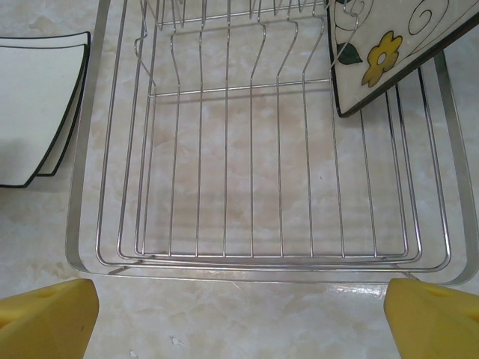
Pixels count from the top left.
**For the flowered plate at (382, 39), give the up-or-down offset from the gripper's boresight in the wrist image. Give it in centimetres.**
The end-effector-frame vertical offset from the gripper line to the flowered plate at (382, 39) comes out to 7.5 cm up.

**How much further along its pointing direction must the tool tip go to reach the level of the dish rack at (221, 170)? Give it in centimetres.**
Moving straight along its axis, the tool tip reaches the level of the dish rack after 25.9 cm.

**What is the projected distance from the fingertips to the flowered plate at (382, 39) along the approach direction? Give it in centimetres.**
The gripper's remaining advance to be level with the flowered plate at (382, 39) is 22.8 cm.

**left or right of the jaws: the flowered plate at (382, 39)**
To grasp the flowered plate at (382, 39), the jaws have to slide right.

**The dish rack - right of the hand or not? True or false?**
False

